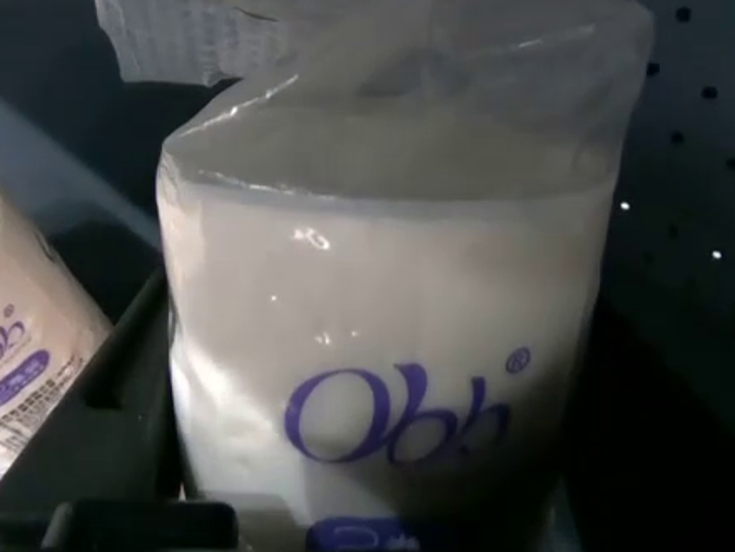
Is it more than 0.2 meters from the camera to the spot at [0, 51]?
Yes
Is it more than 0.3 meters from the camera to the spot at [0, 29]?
Yes
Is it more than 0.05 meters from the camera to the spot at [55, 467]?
Yes
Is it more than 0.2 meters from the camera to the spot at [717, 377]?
Yes
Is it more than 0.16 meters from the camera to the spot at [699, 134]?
Yes
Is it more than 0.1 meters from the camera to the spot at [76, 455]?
No
